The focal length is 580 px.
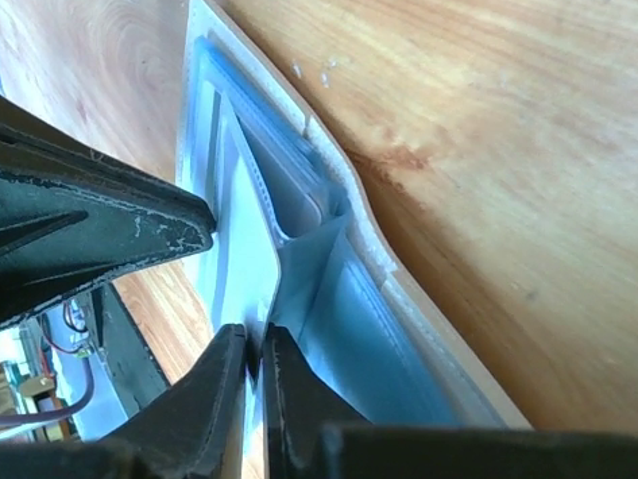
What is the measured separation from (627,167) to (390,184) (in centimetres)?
4.7

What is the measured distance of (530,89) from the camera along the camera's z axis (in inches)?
3.51

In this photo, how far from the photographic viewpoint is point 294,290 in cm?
13.2

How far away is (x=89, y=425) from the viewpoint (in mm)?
495

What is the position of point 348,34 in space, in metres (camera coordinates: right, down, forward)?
(0.006, -0.041, 0.119)

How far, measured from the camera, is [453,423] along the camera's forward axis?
10.9 centimetres

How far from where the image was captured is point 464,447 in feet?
0.11

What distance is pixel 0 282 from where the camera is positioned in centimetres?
16.7

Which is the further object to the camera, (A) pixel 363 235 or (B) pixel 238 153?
(B) pixel 238 153

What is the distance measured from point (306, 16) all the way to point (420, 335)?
0.236 ft

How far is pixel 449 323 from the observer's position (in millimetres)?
115

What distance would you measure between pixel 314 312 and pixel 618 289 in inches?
2.73

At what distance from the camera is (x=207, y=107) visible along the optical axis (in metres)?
0.16

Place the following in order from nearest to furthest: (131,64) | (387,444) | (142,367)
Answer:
(387,444), (131,64), (142,367)

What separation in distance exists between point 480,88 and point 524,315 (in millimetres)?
38

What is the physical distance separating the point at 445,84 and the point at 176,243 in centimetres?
9.3

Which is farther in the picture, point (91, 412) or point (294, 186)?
point (91, 412)

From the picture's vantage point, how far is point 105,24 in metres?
0.25

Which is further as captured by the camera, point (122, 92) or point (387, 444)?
point (122, 92)

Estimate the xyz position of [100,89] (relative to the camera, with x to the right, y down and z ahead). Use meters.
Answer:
(-0.109, -0.075, 0.281)

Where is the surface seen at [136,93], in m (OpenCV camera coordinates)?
(-0.076, -0.061, 0.237)

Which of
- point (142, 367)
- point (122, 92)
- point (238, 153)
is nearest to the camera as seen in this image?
point (238, 153)

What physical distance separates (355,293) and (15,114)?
10.5 centimetres
